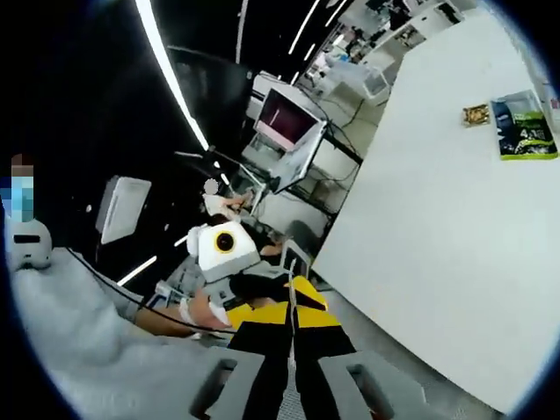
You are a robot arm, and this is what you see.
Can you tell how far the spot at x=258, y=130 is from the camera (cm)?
86.4 centimetres
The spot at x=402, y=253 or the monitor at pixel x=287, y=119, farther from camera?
the monitor at pixel x=287, y=119
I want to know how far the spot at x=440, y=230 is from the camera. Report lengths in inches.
7.1 inches
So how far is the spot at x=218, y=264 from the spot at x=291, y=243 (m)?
1.148 metres
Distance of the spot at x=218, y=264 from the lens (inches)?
7.8 inches
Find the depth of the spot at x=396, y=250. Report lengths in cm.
24.3 centimetres
